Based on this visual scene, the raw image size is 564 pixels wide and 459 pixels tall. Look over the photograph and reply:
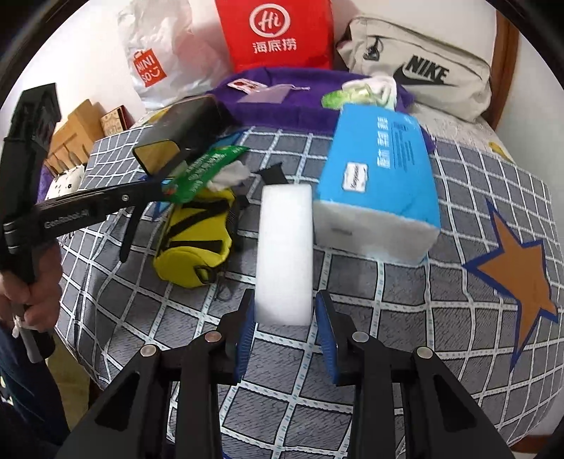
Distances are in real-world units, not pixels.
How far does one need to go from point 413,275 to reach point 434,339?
5.5cm

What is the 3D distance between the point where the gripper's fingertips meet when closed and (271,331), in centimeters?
3.5

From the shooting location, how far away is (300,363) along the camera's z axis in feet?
0.431

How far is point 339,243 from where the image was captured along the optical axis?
16.1cm

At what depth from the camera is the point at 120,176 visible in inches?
10.95

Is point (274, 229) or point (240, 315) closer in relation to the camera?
point (240, 315)

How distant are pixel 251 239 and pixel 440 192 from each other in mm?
204

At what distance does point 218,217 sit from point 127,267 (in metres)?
0.120

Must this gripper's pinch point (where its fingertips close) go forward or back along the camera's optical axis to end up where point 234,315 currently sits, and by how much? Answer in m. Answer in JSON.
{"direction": "back", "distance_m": 0.040}

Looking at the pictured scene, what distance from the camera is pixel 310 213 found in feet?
0.400

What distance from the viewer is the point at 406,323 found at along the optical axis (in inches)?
5.15

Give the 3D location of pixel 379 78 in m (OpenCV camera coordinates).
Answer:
(0.155, -0.271, 0.266)

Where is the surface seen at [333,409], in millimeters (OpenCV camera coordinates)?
(29, 104, 101)

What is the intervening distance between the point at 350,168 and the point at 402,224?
52 mm

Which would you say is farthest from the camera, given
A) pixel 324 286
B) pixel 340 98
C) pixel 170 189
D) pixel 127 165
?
pixel 127 165

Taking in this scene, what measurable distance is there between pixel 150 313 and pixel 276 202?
14.9cm

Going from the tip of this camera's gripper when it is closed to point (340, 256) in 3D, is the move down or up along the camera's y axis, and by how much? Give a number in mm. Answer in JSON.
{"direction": "up", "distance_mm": 24}

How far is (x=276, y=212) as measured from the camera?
0.124 metres

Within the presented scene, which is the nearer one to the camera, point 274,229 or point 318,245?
point 274,229

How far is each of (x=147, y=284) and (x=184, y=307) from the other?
1.96 inches

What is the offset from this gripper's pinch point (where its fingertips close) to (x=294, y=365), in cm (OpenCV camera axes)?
(0.4, 4.9, 0.2)

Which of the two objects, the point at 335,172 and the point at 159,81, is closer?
the point at 335,172

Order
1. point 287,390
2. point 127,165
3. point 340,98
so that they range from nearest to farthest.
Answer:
point 287,390 < point 340,98 < point 127,165

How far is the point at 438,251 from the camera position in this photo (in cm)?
15.5

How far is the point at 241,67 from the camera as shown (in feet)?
1.249

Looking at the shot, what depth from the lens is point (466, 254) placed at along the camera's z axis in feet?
0.487

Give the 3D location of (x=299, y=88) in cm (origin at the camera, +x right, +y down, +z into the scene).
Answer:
(2.4, -28.6, 33.6)
